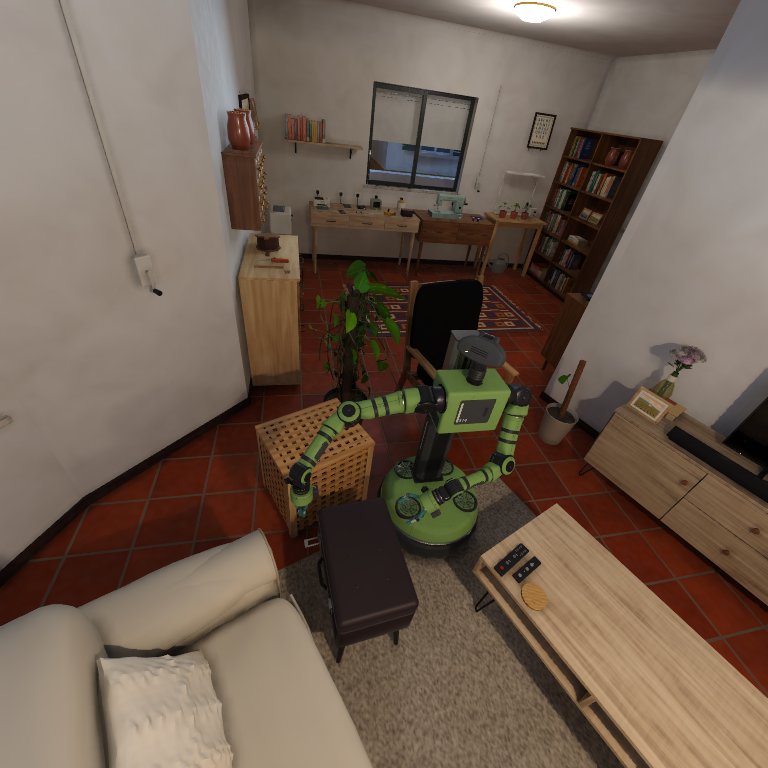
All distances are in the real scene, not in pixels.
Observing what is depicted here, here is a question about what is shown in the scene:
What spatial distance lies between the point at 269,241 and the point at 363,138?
2.708 metres

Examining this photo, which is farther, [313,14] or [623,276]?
[313,14]

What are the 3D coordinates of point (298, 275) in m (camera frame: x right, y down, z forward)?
(-0.567, -0.719, 2.408)

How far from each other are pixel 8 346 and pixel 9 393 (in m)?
0.202

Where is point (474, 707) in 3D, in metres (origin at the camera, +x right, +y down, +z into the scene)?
(0.368, 1.317, 1.479)

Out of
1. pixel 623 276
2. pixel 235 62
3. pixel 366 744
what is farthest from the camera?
pixel 235 62

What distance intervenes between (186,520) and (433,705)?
1469 mm

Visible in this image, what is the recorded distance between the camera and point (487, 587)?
5.112 ft

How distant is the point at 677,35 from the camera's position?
311.5 cm

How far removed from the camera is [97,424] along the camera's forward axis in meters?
1.822

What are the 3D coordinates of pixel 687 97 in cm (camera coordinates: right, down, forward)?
(301.6, -284.7, 360.9)

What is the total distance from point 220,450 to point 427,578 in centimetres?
148.3

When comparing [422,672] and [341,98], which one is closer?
[422,672]

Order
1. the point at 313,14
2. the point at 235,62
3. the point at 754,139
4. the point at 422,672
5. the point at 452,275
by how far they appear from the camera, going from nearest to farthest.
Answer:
1. the point at 422,672
2. the point at 754,139
3. the point at 235,62
4. the point at 313,14
5. the point at 452,275

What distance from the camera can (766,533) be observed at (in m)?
1.734

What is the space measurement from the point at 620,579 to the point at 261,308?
7.979ft

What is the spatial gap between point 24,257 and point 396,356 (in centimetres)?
257.2

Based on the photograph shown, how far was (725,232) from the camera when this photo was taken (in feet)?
6.362

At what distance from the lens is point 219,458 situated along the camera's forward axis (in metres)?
2.299

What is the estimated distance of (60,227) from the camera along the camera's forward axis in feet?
4.544

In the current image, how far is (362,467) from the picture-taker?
1.963 m

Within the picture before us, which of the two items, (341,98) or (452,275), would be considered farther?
(452,275)

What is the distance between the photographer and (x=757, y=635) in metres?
1.834
